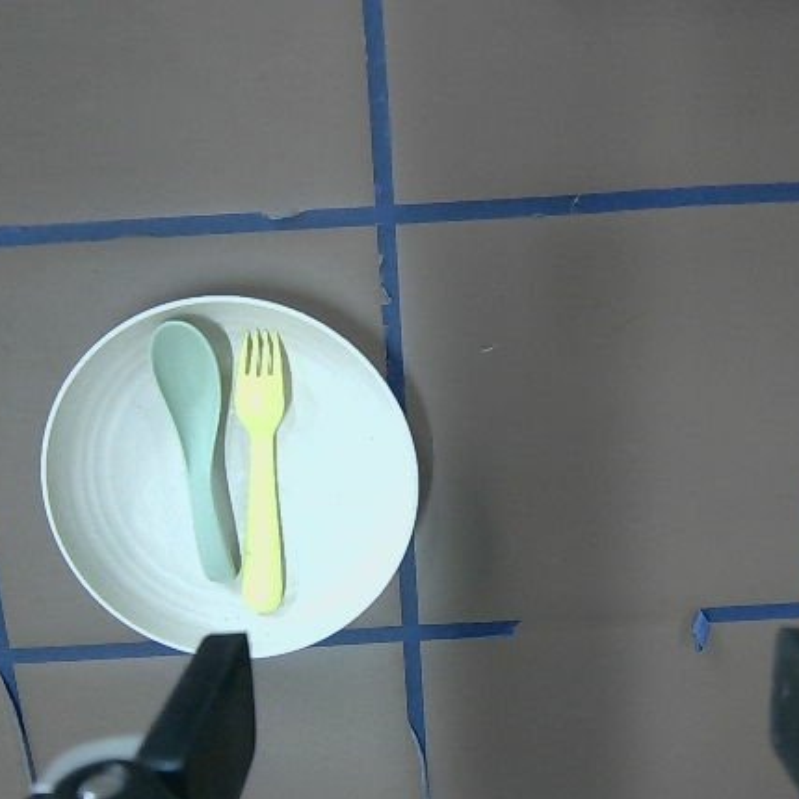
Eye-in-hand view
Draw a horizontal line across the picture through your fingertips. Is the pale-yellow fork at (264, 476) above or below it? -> above
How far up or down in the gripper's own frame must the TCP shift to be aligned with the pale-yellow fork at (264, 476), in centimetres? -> 4.5 down
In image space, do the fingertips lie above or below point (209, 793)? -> above
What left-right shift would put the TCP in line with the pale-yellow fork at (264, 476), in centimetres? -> 11.9 left
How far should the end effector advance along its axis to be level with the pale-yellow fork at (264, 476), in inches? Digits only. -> 12.3
